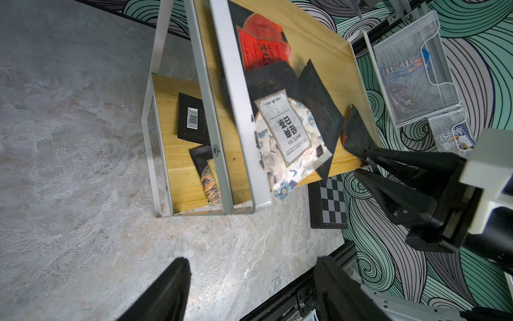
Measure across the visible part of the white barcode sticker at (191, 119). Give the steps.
Real size ~ 3.3 cm
Edges: (191, 128), (193, 108)
Apparent size = sqrt((193 - 191)**2 + (128 - 108)**2) = 20 px
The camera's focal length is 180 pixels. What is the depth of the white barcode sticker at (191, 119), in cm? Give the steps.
Depth = focal length * real size / apparent size = 180 * 3.3 / 20 = 29.7 cm
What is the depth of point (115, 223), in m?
0.333
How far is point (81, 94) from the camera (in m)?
0.343
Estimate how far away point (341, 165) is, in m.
0.205
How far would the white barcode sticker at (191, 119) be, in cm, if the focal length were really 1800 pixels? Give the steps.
Depth = focal length * real size / apparent size = 1800 * 3.3 / 20 = 297.0 cm
